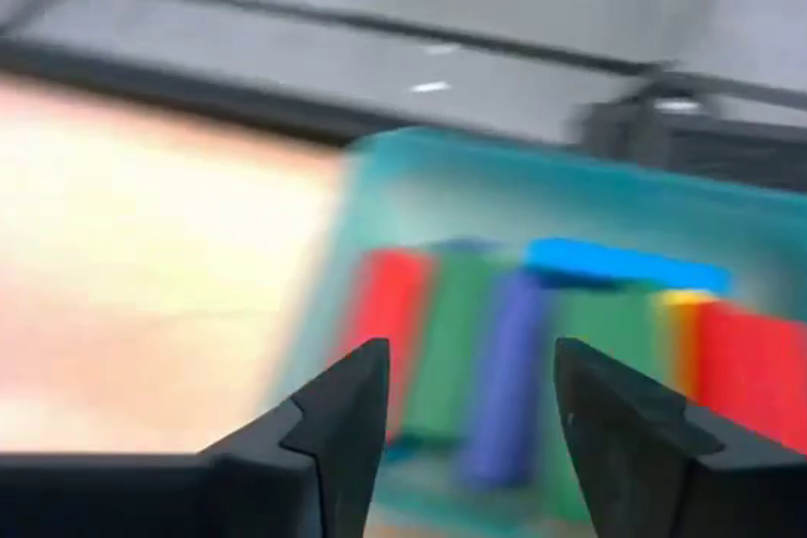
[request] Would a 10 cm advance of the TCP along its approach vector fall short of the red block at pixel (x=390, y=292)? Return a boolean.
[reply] false
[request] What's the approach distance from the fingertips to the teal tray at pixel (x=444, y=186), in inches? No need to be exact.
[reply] 4 in
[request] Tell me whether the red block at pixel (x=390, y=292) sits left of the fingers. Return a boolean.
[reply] true
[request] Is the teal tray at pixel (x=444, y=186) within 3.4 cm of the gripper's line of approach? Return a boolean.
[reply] true
